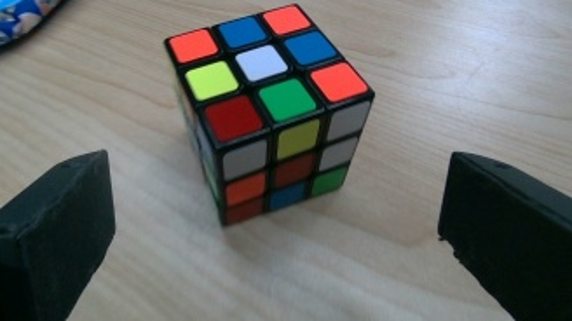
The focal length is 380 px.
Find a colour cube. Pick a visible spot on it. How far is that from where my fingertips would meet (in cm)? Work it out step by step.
Where the fingertips would meet: pixel (274, 166), depth ≈ 11.2 cm
Colour cube: pixel (274, 96), depth ≈ 12.1 cm
Ahead = object depth - fingertip depth = 12.1 - 11.2 = 0.9 cm
Right of the fingertips ≈ 0.1 cm
Down from the fingertips ≈ -2.2 cm
Total distance = sqrt(ahead^2 + right^2 + down^2) = sqrt(0.9^2 + 0.1^2 + (-2.2)^2) = 2.4 cm
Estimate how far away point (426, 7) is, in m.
0.239
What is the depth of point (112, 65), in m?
0.214
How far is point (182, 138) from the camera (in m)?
0.183
